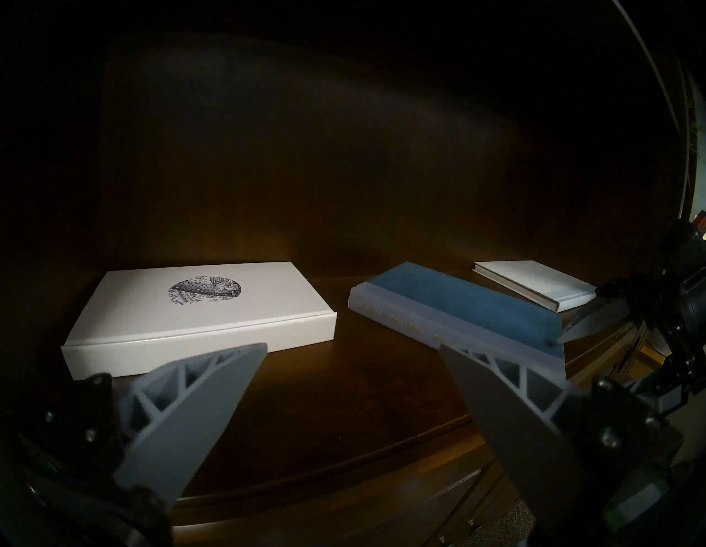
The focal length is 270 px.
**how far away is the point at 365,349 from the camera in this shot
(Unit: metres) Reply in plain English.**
The estimated depth of the point at 365,349 from the camera is 0.274 m.

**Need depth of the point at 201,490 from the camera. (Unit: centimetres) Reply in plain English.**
The depth of the point at 201,490 is 12.7 cm.

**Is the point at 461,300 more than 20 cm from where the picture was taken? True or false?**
True

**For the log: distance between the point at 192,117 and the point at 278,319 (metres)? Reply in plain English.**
The 3D distance between the point at 192,117 and the point at 278,319 comes to 0.251 m.

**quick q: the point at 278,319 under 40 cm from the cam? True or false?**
True

